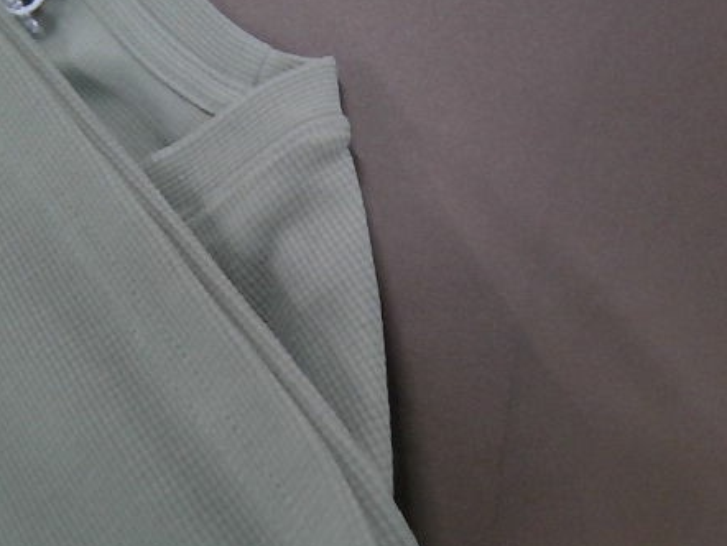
Question: From where this photo was taken, how far away is the surface at (387, 155)? Measure in centimetres. Number only.
Answer: 20.8

Question: How far is the surface at (352, 240) away from the surface at (685, 314)? Measure in centimetres. Number only.
Answer: 8.5

Question: Report the depth value at the surface at (615, 9). Measure in centimetres. Number only.
Answer: 20.6

Question: camera to the surface at (364, 12) distance pls
Measure in centimetres. Number only.
Answer: 21.4

Question: Would you say the surface at (685, 314) sits under 10 centimetres away from the camera?
Answer: no

